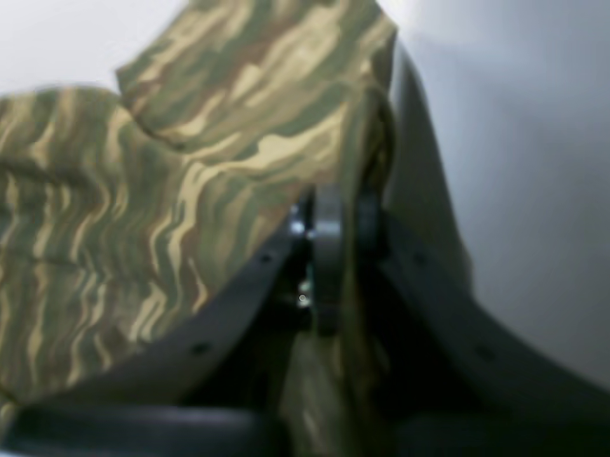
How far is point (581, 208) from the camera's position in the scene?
130mm

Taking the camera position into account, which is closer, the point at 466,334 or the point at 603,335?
the point at 466,334

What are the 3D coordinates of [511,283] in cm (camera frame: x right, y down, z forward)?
(8.7, 2.3, 13.8)

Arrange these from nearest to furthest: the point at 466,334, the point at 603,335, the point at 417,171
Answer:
the point at 466,334
the point at 603,335
the point at 417,171

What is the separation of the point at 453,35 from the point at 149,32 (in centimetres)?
24.9

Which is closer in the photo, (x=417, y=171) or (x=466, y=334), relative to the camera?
(x=466, y=334)

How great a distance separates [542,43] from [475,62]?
0.094 ft

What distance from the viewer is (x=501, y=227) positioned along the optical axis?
14.4 cm

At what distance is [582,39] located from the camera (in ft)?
0.454

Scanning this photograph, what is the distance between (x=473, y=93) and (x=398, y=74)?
4.1cm

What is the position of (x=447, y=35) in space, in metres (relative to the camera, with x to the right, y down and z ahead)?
(0.072, -0.098, 0.170)

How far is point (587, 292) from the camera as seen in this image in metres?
0.125

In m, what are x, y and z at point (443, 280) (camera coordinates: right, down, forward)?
(0.031, 0.011, 0.074)

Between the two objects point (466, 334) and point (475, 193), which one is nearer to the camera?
point (466, 334)

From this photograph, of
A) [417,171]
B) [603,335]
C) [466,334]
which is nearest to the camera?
[466,334]

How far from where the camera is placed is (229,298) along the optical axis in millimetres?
76

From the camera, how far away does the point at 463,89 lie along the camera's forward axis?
16.2 cm

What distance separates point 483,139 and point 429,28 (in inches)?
2.72

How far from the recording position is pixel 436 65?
0.559ft

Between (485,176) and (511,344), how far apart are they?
0.113 metres

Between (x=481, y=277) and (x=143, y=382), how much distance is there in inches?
5.34

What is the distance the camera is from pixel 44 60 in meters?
0.384

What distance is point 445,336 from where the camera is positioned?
6.0 centimetres
